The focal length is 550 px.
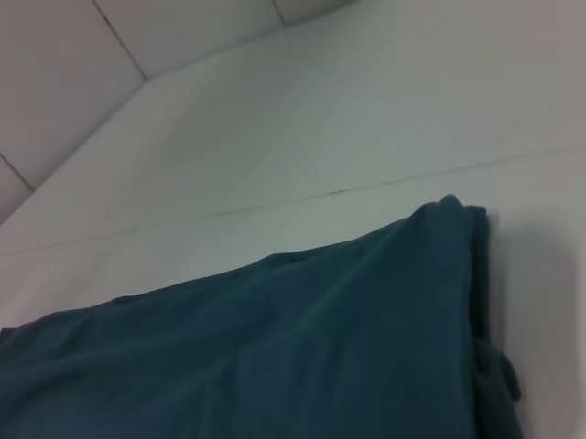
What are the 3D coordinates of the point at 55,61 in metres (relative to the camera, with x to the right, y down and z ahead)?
(-0.481, -0.317, 1.111)

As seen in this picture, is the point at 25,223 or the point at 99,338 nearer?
the point at 99,338

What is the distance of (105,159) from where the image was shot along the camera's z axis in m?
0.977

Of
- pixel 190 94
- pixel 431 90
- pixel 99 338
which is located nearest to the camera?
pixel 99 338

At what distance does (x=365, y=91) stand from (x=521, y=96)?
0.708ft

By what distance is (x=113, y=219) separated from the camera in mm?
748

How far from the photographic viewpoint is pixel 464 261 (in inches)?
13.86

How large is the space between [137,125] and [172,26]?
0.259m

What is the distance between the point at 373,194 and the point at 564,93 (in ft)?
0.589

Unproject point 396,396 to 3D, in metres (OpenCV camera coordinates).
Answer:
(0.054, 0.097, 0.309)

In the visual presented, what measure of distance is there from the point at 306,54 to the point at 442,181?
512 mm

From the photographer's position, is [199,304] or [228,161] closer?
[199,304]

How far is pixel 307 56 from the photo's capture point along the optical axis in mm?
887

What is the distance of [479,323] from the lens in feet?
1.063

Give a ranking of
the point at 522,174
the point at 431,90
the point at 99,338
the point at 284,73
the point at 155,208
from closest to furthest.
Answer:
the point at 522,174, the point at 99,338, the point at 431,90, the point at 155,208, the point at 284,73

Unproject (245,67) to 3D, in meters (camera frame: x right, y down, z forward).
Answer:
(-0.095, -0.280, 1.010)

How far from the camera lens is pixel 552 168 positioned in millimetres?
406

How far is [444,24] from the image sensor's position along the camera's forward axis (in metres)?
0.718

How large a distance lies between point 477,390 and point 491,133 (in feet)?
0.846

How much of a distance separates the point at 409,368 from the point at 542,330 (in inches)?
2.95

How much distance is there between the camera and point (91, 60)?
1175 mm

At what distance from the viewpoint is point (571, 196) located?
37.5cm

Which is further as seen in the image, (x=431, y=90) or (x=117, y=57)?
(x=117, y=57)
